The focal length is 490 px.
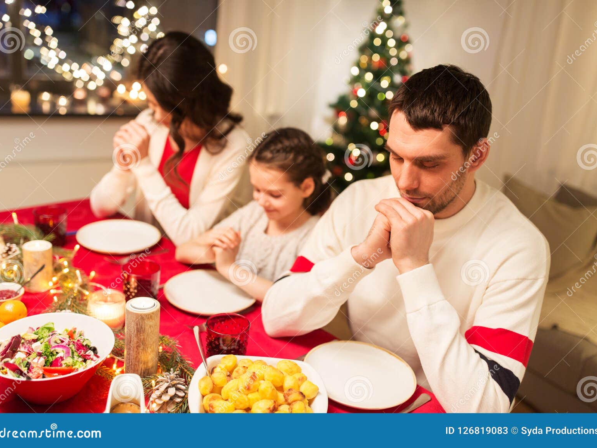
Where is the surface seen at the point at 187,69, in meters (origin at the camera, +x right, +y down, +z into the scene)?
(-0.52, -0.72, 2.27)

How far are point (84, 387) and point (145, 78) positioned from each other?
5.03 ft

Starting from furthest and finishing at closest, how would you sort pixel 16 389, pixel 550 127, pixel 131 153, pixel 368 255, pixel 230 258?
pixel 550 127, pixel 131 153, pixel 230 258, pixel 368 255, pixel 16 389

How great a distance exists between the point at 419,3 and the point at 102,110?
2.60 metres

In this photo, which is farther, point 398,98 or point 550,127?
point 550,127

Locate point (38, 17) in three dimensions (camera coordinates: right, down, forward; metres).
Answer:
(-1.91, -1.52, 3.57)

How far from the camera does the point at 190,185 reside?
8.15 ft

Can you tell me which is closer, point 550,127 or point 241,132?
point 241,132

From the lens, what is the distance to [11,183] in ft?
11.8

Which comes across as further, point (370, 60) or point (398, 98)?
point (370, 60)

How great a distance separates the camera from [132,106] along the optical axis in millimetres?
4101

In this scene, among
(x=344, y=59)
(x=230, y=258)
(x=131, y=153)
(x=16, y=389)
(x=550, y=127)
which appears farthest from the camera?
(x=344, y=59)

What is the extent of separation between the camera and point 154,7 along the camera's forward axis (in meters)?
4.02

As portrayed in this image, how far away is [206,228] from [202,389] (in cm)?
133

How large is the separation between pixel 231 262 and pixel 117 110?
2840 mm

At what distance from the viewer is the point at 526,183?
10.7 feet

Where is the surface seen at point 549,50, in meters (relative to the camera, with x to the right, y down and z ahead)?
(1.56, -1.08, 3.01)

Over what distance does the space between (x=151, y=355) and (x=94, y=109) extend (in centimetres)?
328

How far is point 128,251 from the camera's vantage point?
5.80ft

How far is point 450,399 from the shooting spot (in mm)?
1126

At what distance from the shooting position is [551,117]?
3.08 meters

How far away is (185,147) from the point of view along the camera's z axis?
2.47 metres

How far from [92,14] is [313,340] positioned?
3.50 meters
